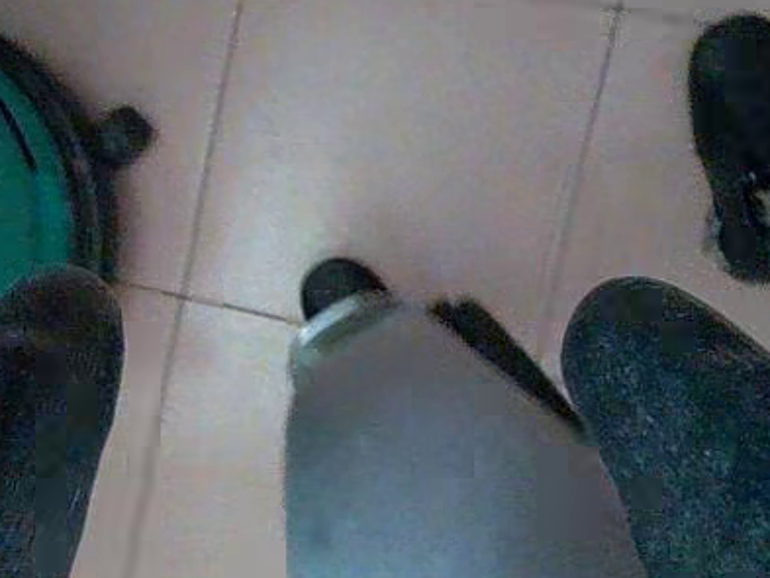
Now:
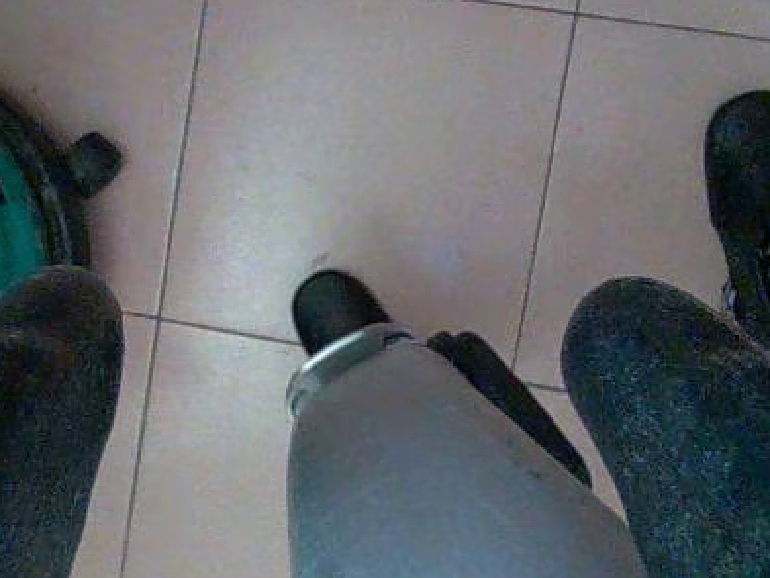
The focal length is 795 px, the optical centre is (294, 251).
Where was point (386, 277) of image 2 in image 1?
[410, 265]
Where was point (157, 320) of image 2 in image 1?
[181, 298]
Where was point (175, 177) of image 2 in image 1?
[204, 155]
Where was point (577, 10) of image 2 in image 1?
[619, 5]
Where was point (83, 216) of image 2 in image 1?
[112, 188]
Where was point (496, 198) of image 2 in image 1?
[526, 192]
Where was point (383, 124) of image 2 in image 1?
[415, 111]
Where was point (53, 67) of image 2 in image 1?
[88, 39]
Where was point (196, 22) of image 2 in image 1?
[233, 0]
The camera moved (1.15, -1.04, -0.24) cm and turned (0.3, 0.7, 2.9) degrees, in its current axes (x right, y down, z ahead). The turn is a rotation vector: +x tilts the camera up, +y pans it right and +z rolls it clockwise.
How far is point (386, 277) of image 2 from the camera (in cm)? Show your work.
Same point in image 1: (410, 265)
Lens distortion: small
With the camera's turn undone = (410, 265) rotated by (-0.3, -0.7, -2.9) degrees = (401, 264)
Disparity in x = 401 - 386 = 15 px
Pixels from centre = 401 - 294 = 107 px
Depth = (focal length * move right - pixels from centre * move ahead) / disparity = (795 * 1.15 - 107 * (-0.24)) / 15 = (914.25 - (-25.68)) / 15 = 939.93 / 15 = 62.7 cm
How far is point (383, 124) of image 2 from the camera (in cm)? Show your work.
Same point in image 1: (415, 111)
Lens distortion: small
With the camera's turn undone = (415, 111) rotated by (-0.3, -0.7, -2.9) degrees = (398, 110)
Disparity in x = 398 - 383 = 15 px
Pixels from centre = 398 - 294 = 104 px
Depth = (focal length * move right - pixels from centre * move ahead) / disparity = (795 * 1.15 - 104 * (-0.24)) / 15 = (914.25 - (-24.96)) / 15 = 939.21 / 15 = 62.6 cm
